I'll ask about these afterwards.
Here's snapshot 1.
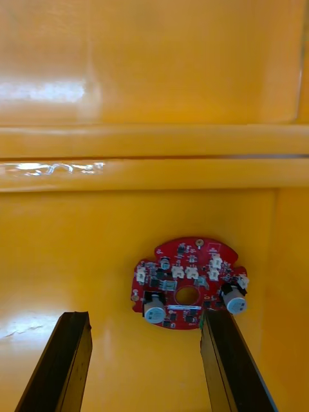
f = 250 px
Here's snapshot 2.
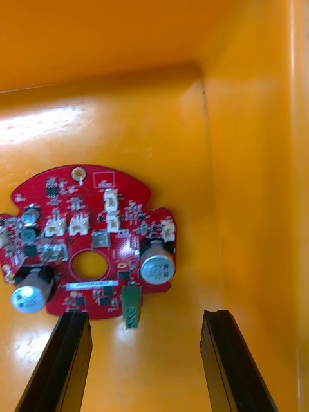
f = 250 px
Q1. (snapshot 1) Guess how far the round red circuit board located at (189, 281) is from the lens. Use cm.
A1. ~20.0cm

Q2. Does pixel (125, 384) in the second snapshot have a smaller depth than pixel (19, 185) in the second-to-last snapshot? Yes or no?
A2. no

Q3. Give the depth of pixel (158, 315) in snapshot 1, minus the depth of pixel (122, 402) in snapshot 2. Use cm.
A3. 3.0cm

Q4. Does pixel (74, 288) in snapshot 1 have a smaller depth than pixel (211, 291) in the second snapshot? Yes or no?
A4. no

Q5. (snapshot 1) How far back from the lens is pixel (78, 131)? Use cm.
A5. ~11.9cm

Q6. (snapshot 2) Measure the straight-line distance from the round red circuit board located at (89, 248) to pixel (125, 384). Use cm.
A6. ~9.7cm

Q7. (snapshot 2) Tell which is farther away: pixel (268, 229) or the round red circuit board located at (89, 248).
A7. the round red circuit board located at (89, 248)

